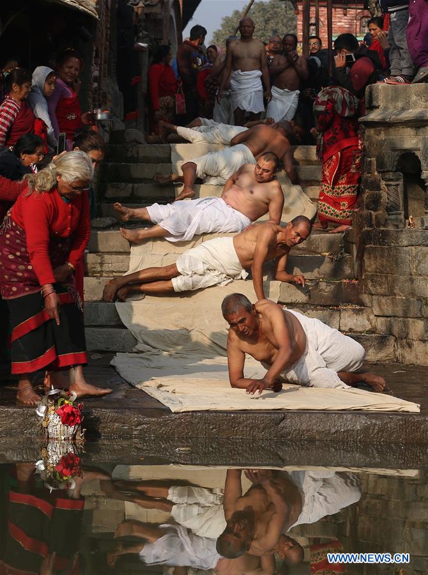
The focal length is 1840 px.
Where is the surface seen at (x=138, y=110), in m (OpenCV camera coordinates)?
(-1.20, -2.82, 29.17)

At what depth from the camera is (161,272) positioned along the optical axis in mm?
17156

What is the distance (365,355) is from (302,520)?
23.0 feet

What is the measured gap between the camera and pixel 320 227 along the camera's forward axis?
19828 mm

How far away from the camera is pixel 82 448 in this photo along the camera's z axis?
11.6 meters

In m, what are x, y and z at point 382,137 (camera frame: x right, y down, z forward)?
(1.59, -1.41, 17.23)

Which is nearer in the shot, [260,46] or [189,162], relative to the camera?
[189,162]

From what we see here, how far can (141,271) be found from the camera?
56.7 feet

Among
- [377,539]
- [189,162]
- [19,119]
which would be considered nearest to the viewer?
[377,539]

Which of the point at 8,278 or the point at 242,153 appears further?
the point at 242,153

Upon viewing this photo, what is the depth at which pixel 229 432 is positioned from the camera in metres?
12.0

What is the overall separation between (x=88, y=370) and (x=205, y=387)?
2.09 m

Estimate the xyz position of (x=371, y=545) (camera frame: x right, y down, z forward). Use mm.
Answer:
(724, 1188, 8437)

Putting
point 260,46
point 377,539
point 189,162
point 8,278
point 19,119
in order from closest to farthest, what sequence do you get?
point 377,539 < point 8,278 < point 19,119 < point 189,162 < point 260,46

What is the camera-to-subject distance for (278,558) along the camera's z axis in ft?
26.5

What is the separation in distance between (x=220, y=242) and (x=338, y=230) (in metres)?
2.28

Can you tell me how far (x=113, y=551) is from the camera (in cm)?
823

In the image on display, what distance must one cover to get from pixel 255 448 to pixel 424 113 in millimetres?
5752

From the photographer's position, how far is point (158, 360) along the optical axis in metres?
15.5

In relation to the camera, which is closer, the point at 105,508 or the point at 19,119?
the point at 105,508

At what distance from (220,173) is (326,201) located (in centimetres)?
189

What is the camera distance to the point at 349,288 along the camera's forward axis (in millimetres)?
17594

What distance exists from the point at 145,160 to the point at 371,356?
7.00m
